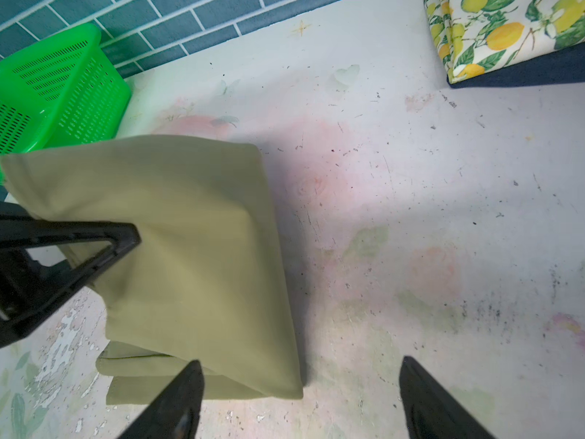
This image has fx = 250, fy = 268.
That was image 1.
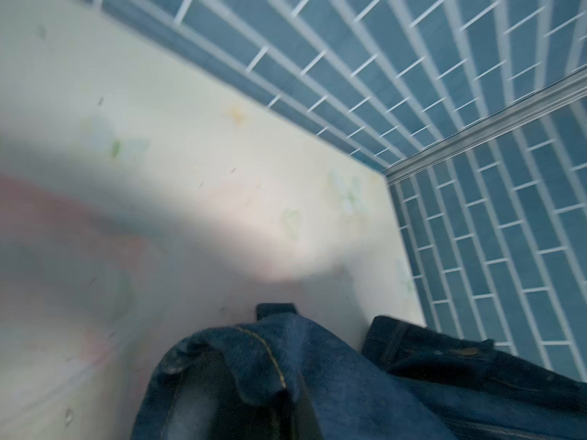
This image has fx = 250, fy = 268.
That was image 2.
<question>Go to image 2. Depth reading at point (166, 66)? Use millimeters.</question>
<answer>Approx. 226 millimetres.</answer>
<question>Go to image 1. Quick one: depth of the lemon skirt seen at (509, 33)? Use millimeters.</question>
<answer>Approx. 215 millimetres.</answer>
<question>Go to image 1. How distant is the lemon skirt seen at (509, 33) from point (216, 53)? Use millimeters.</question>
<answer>Approx. 432 millimetres.</answer>
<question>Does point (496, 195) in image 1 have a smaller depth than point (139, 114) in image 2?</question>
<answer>No.</answer>
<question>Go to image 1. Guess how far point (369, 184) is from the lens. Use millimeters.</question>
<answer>Approx. 270 millimetres.</answer>
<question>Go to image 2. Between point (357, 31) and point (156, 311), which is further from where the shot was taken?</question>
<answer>Point (357, 31).</answer>
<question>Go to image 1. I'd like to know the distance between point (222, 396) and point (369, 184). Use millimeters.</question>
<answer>Approx. 248 millimetres.</answer>
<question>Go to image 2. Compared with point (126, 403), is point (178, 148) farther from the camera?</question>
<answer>Yes.</answer>
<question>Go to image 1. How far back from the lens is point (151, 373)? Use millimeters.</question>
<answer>Approx. 261 millimetres.</answer>
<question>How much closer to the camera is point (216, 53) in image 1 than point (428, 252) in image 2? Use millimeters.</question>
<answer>146 millimetres.</answer>
